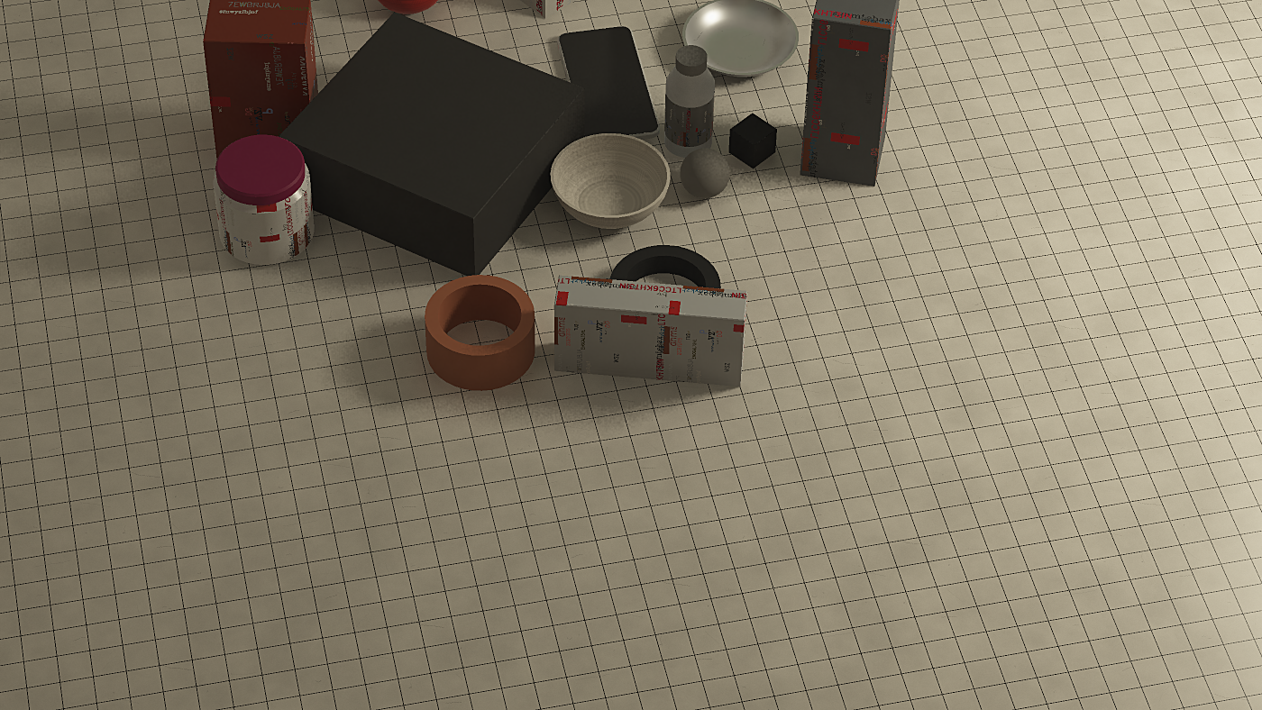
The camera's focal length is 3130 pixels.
how far is it the box at 649,331 to the bowl at 742,36
Report lengths in m. -> ~0.48 m
Say the depth of the block at 753,141. Report lengths in m. -> ~3.03 m
What's the spatial distance between the point at 611,199 and the block at 753,141 (m)? -> ~0.15 m
Estimate depth: the bowl at 742,36. Report lengths in m. -> ~3.17 m
From the viewpoint of this shot, is the box at 649,331 under 2 m away? Return a boolean. -> false
Say the depth of the point at 611,199. Report lengths in m. -> ~3.01 m
The point at 864,221 — depth (m)? -> ~3.00 m
How far back from the lens is the point at 97,406 (m)? -> ~2.83 m
